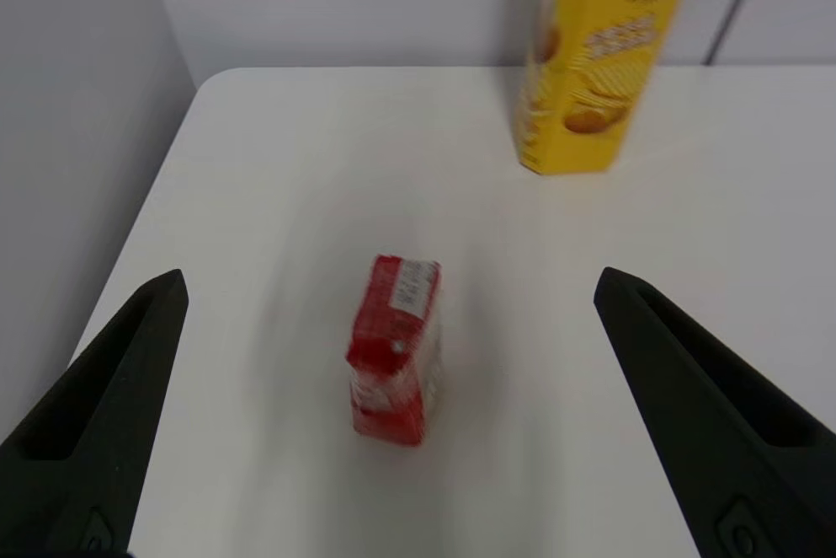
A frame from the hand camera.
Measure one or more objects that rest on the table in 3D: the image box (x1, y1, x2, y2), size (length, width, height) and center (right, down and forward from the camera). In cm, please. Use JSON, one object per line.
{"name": "red and white box", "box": [346, 256, 441, 446], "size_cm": [4.9, 3.1, 8.5], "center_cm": [-0.7, 3.8, 23.4]}

